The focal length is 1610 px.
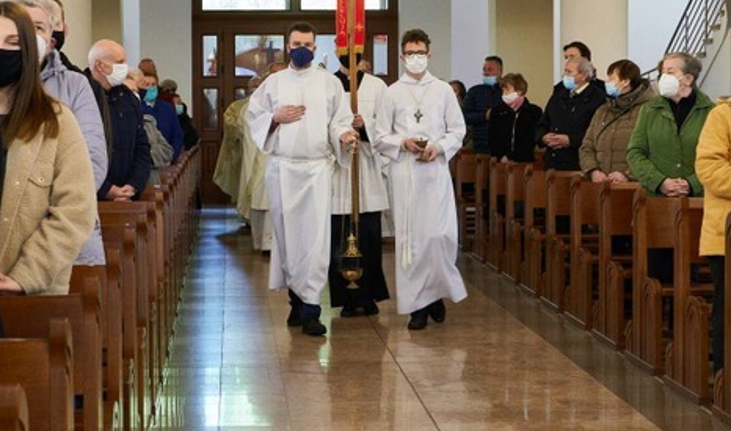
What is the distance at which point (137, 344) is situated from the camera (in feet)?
21.7

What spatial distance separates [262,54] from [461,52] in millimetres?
3570

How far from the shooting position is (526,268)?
483 inches

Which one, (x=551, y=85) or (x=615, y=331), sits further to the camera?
(x=551, y=85)

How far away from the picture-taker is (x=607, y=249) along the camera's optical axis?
31.6 ft

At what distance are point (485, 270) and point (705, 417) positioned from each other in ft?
21.0

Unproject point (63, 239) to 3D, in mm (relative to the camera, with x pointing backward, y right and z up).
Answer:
(-4701, -882, -69)

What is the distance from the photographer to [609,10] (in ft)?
53.2

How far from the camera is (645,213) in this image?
8499mm

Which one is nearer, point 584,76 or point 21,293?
point 21,293

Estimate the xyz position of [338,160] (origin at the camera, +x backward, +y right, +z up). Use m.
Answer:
(-10.50, -0.18, 0.36)

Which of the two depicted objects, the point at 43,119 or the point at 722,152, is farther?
the point at 722,152

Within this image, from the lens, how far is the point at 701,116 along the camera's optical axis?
29.5 ft

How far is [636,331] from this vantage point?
8.82 metres

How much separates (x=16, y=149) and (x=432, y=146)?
5698 mm

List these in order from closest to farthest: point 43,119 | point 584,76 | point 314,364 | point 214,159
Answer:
1. point 43,119
2. point 314,364
3. point 584,76
4. point 214,159

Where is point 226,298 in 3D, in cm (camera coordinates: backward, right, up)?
(-1192, -103, -62)

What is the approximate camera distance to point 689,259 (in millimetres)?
7974

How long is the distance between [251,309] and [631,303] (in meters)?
2.78

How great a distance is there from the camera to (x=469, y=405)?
771 cm

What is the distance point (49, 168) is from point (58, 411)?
1046 millimetres

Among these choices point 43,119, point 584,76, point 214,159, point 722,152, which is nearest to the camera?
point 43,119

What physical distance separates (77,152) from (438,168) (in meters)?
5.73
